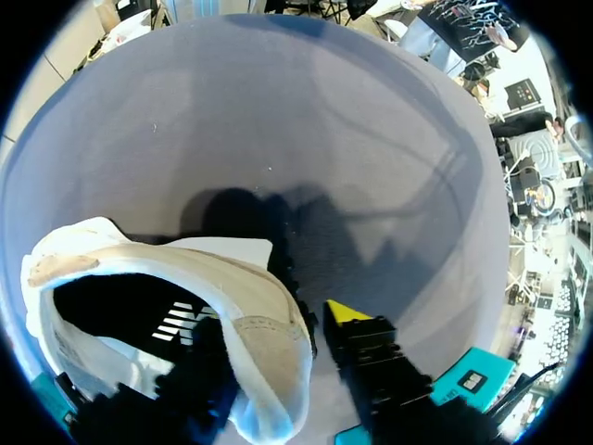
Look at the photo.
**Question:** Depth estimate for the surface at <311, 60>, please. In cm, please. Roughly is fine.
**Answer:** 17 cm.

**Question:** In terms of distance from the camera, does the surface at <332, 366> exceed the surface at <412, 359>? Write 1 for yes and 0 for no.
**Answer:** 0

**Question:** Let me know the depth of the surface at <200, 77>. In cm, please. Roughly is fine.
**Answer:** 14 cm.

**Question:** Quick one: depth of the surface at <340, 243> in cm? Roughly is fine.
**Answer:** 17 cm.

